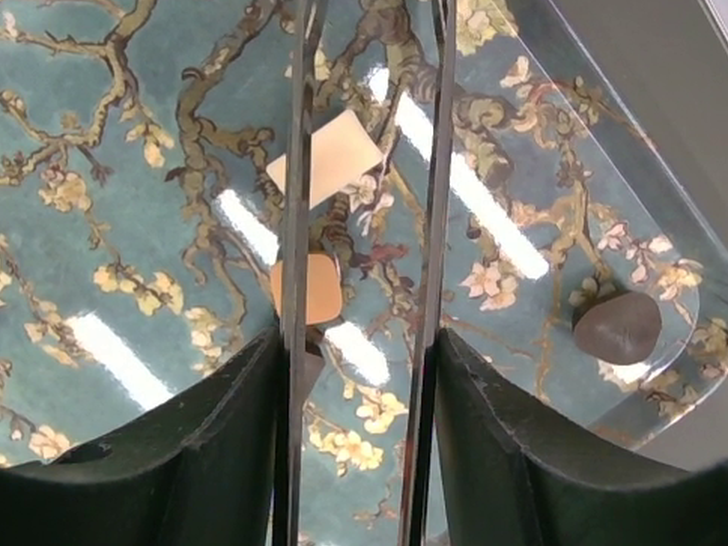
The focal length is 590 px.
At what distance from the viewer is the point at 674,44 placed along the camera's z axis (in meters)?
0.212

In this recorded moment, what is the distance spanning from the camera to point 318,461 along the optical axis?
0.851 ft

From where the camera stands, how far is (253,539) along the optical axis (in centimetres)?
10.1

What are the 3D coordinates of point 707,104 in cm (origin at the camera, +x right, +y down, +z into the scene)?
(13.1, -6.4, 22.0)

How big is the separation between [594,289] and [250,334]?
0.464 ft

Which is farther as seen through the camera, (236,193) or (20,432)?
(20,432)

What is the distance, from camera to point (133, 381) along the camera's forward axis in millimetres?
245

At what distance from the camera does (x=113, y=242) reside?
22.6 centimetres

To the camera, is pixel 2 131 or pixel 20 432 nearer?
pixel 2 131

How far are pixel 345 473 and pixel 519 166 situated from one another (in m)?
0.151

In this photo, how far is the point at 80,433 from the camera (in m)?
0.252

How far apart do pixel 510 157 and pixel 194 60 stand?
12.1 centimetres

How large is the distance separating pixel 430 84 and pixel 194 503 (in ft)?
0.585

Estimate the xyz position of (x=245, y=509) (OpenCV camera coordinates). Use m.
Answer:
(-0.019, 0.038, 0.095)

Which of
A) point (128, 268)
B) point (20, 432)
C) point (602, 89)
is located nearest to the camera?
point (602, 89)

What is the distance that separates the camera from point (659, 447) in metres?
0.267

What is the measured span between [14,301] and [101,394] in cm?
5.1

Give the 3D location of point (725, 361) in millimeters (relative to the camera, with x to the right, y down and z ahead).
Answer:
(147, 36, 236)

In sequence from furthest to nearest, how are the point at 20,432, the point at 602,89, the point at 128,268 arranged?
1. the point at 20,432
2. the point at 128,268
3. the point at 602,89

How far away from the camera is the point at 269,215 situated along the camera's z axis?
0.225m

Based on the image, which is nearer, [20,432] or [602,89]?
[602,89]

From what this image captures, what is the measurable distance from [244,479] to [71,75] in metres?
0.176

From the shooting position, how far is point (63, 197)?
0.724 feet
